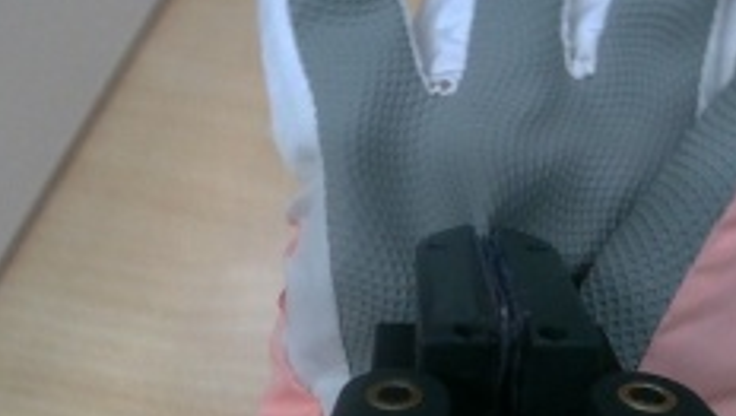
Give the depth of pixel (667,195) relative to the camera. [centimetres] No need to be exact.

Roughly 11 centimetres from the viewpoint.

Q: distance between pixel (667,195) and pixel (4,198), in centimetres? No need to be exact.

They're about 23 centimetres apart.

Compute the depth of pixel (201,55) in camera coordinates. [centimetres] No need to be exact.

Around 30 centimetres.

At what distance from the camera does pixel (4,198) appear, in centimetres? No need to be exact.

Depth: 26 centimetres.

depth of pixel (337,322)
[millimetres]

It's 110 millimetres away.

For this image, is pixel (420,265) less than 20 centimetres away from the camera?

Yes

